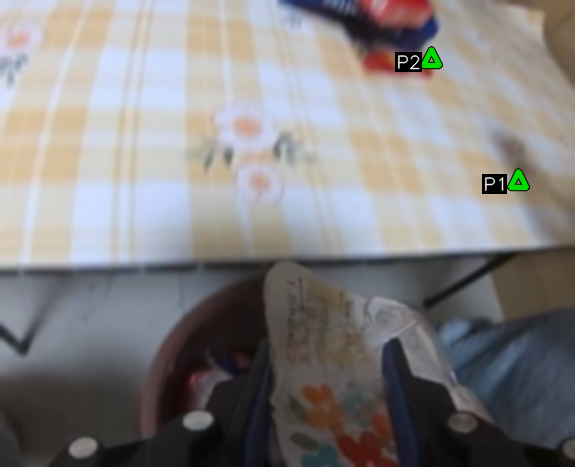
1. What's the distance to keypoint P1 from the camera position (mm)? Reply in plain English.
Roughly 315 mm from the viewpoint.
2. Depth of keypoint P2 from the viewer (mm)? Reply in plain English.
Looks like 360 mm.
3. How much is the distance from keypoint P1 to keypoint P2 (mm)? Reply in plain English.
It comes to 157 mm.
